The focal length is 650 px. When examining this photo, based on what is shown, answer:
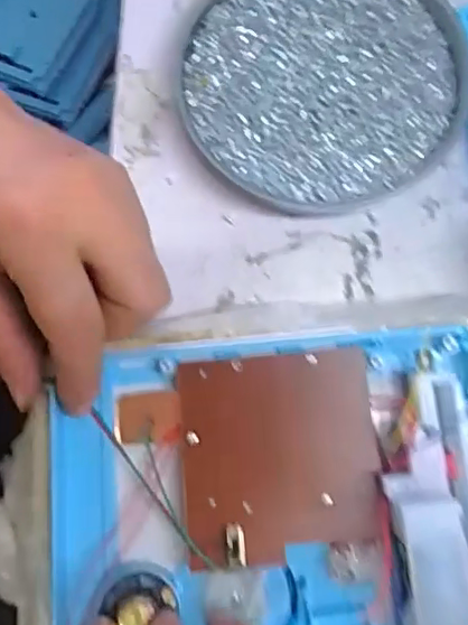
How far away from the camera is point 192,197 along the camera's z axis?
31.0cm

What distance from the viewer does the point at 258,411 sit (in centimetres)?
25.9

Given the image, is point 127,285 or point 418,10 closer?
point 127,285

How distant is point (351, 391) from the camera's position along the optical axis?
25.8 cm

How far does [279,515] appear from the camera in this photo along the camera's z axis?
252 millimetres

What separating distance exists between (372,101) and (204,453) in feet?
0.59

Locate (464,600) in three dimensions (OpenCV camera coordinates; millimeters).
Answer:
(70, 86, 213)

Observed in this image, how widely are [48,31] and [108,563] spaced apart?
31.89 inches

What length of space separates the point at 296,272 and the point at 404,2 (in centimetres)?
14.6

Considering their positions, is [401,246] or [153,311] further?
[401,246]

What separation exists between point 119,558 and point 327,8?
0.866 ft

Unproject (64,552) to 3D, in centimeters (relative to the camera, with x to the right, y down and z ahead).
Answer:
(-6.3, 8.7, 25.6)

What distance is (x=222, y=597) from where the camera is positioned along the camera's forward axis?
0.836ft

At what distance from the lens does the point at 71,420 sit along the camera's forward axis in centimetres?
26.3

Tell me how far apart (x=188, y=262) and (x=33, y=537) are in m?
0.13

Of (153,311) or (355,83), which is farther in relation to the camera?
(355,83)

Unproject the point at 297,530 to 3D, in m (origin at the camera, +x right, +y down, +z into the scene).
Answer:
(0.023, 0.077, 0.251)

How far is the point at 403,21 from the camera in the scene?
0.31 meters

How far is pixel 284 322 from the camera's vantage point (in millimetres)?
264

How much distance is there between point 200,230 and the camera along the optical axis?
0.31 m

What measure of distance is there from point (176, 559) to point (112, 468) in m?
0.04
